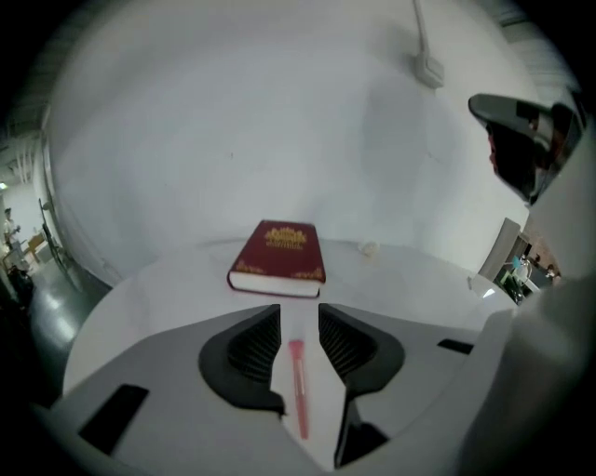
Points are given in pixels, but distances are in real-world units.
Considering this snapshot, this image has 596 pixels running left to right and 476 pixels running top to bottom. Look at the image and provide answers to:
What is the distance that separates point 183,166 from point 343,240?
525 millimetres

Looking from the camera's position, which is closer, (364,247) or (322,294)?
(322,294)

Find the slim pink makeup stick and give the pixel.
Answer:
[299,385]

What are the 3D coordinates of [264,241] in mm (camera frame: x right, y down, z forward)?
(-72, 8, 293)

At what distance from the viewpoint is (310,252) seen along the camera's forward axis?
274 millimetres

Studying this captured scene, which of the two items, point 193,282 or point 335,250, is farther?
point 335,250

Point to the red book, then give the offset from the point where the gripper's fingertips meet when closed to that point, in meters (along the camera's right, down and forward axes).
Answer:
(277, 258), offset (-0.046, -0.015, 0.137)

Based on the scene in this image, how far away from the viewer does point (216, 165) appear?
0.320 metres

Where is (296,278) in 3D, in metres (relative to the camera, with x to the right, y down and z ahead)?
(-0.002, 0.063, 0.211)

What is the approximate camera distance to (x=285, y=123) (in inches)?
10.94

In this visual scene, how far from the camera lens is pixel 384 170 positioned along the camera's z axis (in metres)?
0.328

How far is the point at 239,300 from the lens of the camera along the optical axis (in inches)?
8.63

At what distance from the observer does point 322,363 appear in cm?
14.2

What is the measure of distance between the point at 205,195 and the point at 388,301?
523 mm

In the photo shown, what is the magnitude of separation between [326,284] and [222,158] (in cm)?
39.4

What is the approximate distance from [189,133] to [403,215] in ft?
2.212

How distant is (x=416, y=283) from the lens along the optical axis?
0.277 m

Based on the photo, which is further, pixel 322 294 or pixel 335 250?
pixel 335 250

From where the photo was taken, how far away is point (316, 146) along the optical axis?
306 mm
